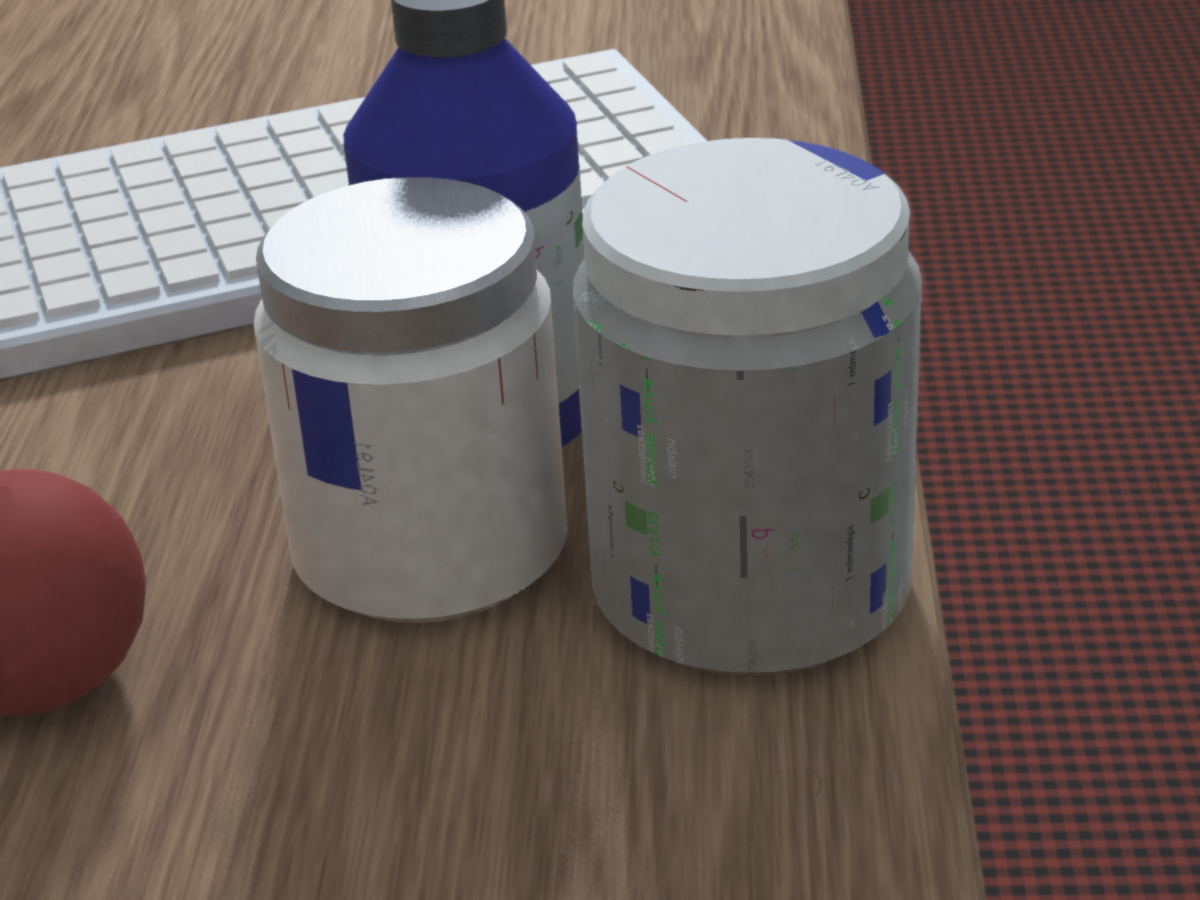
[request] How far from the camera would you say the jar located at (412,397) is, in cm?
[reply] 51.5 cm
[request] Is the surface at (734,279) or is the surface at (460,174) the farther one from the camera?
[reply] The surface at (460,174)
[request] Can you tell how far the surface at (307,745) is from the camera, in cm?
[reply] 52.1 cm
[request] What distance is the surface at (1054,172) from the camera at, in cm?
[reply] 246.2 cm
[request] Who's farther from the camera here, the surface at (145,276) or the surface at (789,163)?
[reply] The surface at (145,276)
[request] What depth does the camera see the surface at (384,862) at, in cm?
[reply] 48.6 cm
